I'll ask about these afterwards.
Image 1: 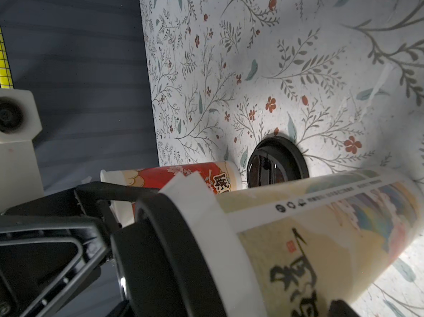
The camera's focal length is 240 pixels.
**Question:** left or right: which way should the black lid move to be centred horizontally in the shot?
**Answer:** left

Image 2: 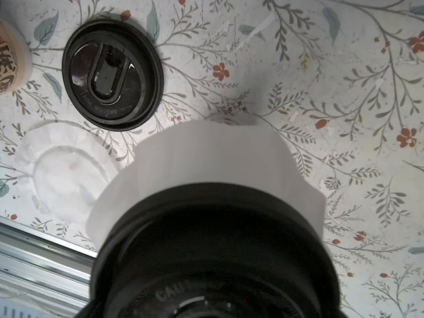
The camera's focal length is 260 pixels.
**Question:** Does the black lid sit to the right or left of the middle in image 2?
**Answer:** left

